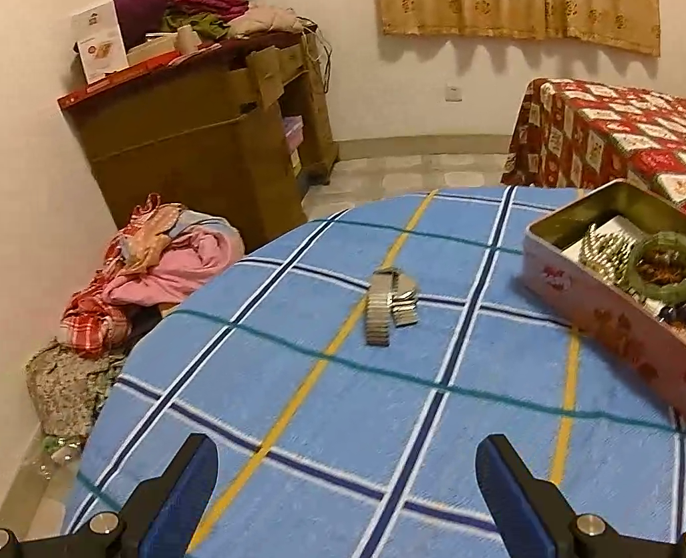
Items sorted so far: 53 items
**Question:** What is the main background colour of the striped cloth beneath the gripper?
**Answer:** Blue

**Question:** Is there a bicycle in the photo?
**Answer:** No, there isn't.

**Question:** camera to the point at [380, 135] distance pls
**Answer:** Roughly 217.1 centimetres

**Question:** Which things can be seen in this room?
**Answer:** A metallic watch-like band, a tin of jewellery, a pile of clothes, a brown desk, a curtain and patterned cloths

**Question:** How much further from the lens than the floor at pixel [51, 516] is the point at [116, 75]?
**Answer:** Roughly 18.5 centimetres

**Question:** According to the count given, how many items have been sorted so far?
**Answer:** So far, 53 items have been sorted.

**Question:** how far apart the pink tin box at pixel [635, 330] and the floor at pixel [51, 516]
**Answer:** Roughly 125.4 centimetres

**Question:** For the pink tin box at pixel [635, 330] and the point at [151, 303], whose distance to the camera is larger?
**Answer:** The point at [151, 303]

